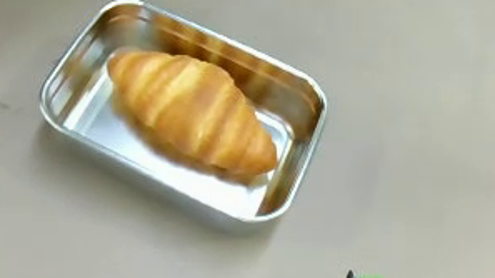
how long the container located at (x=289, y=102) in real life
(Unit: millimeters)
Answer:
199 millimeters
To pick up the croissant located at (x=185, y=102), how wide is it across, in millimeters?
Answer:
72 millimeters
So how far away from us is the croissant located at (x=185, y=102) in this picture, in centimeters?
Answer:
43.5 centimeters
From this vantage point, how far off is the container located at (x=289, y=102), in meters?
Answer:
0.471 meters
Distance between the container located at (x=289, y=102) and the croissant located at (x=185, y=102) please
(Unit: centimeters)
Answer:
9.0 centimeters
